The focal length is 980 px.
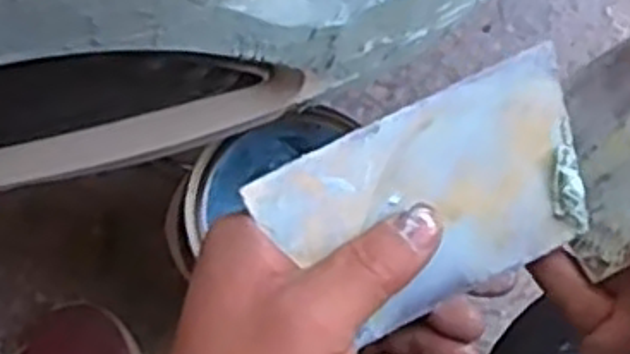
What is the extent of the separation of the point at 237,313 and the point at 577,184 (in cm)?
14.0

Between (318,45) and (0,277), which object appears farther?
(0,277)

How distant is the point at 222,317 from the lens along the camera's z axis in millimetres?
336

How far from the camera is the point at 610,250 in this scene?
37.5cm

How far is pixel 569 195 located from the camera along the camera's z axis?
373 mm

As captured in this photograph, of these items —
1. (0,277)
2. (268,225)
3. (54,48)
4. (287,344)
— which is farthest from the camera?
(0,277)

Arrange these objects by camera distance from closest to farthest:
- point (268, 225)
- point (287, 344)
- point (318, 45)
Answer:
point (287, 344), point (268, 225), point (318, 45)

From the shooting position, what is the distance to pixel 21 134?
562 millimetres

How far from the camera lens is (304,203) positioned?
0.36 meters

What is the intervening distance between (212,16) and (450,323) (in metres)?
0.18

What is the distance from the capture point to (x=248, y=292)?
1.120ft

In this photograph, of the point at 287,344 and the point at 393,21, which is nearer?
the point at 287,344

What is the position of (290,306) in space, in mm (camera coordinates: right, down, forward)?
(-8, 44, 330)

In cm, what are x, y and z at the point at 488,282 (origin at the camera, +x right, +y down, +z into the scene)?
(6.8, 4.1, 37.8)

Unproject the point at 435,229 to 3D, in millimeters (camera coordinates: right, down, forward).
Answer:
(45, 20, 363)

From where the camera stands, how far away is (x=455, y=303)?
36.9 cm

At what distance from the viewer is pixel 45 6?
0.40 meters

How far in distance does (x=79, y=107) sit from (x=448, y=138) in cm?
24.6

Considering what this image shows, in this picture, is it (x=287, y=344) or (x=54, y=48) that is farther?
(x=54, y=48)

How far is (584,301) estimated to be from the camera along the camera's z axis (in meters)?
0.39

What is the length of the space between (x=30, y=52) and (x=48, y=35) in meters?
0.01

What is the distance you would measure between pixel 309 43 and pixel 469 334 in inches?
7.69

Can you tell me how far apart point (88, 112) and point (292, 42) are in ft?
0.42
